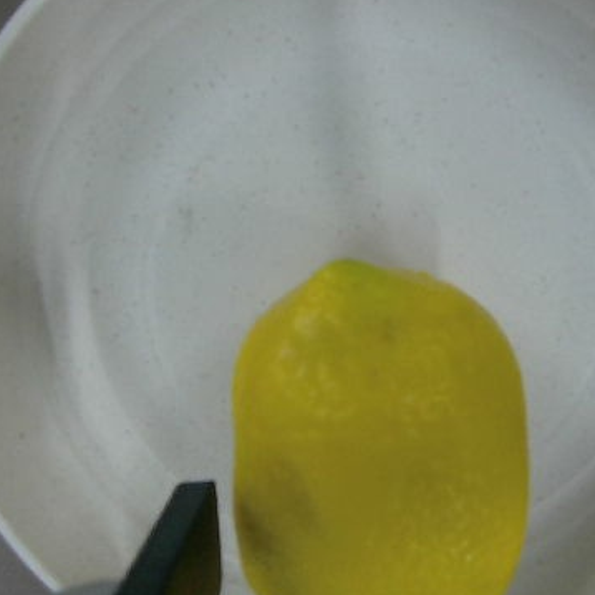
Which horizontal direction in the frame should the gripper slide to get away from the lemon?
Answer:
right
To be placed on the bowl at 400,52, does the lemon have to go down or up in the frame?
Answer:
up
